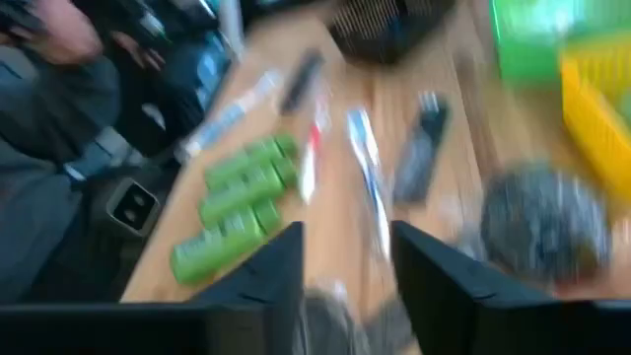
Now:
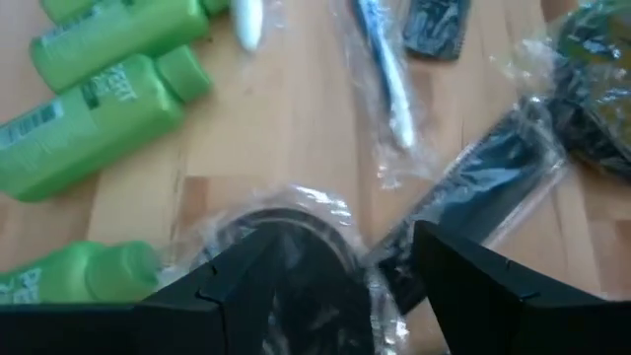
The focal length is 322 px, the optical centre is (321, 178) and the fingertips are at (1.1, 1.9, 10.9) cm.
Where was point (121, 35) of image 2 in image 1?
[240, 196]
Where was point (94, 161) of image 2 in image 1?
[216, 264]
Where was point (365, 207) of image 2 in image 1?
[362, 295]
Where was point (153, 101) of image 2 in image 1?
[251, 231]
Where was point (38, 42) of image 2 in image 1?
[204, 204]
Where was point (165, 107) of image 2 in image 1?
[256, 234]
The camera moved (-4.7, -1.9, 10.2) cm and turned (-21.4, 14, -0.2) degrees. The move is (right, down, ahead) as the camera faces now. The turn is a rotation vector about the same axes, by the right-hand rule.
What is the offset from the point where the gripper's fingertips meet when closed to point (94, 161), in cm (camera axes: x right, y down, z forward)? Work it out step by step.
In image 1: (216, 264)
Lens distortion: small, but the parallax is too slight for a reliable depth
Depth ~ 13.8 cm
Right of the camera ~ -9.9 cm
Down from the camera ~ -0.8 cm
Offset = (right, down, depth) - fingertips = (-9.9, -0.8, 13.8) - (1.1, 1.9, 10.9) = (-11.0, -2.7, 2.9) cm
Would the fingertips close on that exact spot? no
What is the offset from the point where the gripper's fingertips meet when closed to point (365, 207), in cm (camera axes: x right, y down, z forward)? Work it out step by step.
In image 1: (362, 295)
Lens distortion: small
Corrected for the turn = (362, 295) rotated by (21.4, -14, 0.2) degrees = (282, 169)
Disparity in x = 282 - 365 = -83 px
Pixels from centre = 282 - 321 = -39 px
Depth = (focal length * move right - pixels from centre * move ahead) / disparity = (322 * (-4.7) - (-39) * 10.2) / (-83) = (-1513.4 - (-397.8)) / (-83) = -1115.6 / (-83) = 13.4 cm
Right of the camera = (x - centre x) * depth / focal length = (365 - 321) * 13.4 / 322 = 1.8 cm
Down from the camera = (y - centre y) * depth / focal length = (207 - 178) * 13.4 / 322 = 1.2 cm
Offset = (right, down, depth) - fingertips = (1.8, 1.2, 13.4) - (1.1, 1.9, 10.9) = (0.7, -0.7, 2.5) cm
Would the fingertips close on that exact spot? no
